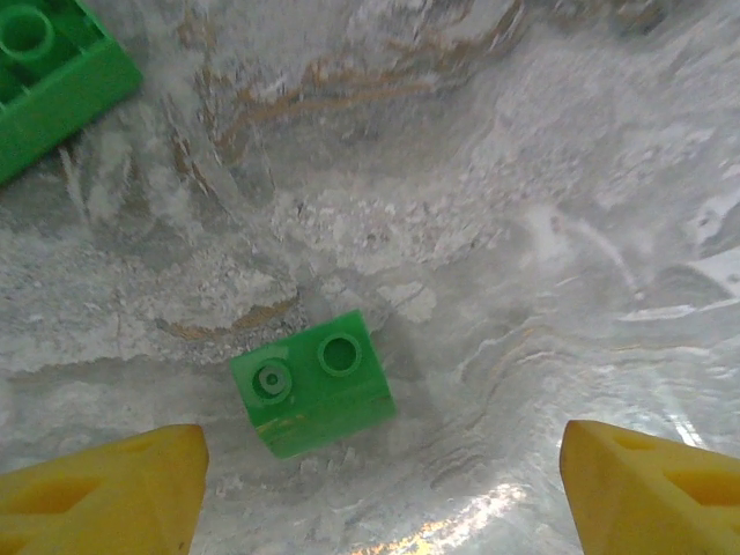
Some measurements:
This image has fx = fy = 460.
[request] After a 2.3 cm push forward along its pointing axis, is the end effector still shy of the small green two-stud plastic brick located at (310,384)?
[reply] No
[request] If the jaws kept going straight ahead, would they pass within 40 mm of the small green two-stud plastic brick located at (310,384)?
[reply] Yes
